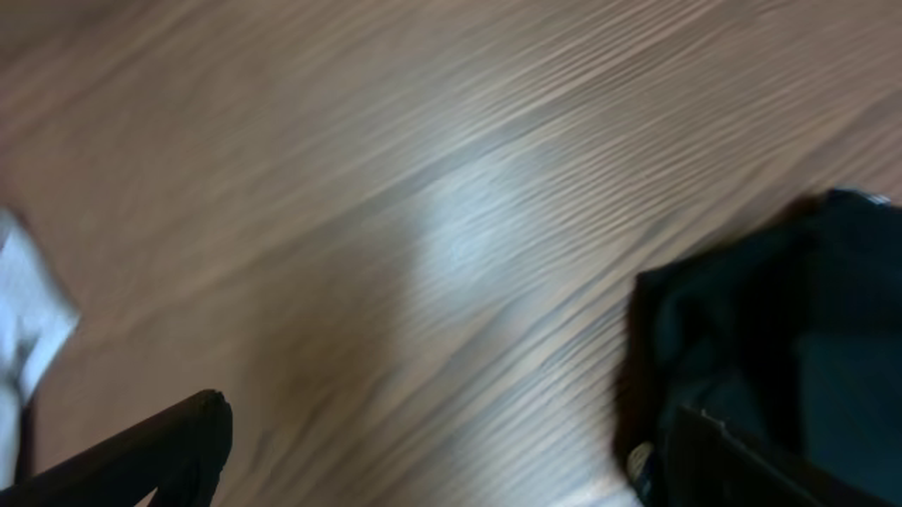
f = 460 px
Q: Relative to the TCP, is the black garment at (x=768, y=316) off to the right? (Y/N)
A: Y
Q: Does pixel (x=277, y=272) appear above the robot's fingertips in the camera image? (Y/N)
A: Y.
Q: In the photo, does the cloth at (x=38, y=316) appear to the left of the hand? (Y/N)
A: Y
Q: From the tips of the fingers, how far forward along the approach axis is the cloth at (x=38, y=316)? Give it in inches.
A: 5.2 inches.
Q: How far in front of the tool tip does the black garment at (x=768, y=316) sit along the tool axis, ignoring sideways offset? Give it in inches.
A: 4.6 inches forward.
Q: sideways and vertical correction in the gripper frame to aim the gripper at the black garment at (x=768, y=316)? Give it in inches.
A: 6.1 inches right, then 2.1 inches down.
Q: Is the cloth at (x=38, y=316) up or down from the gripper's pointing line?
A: Down.
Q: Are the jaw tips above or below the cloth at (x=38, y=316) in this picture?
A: Below.
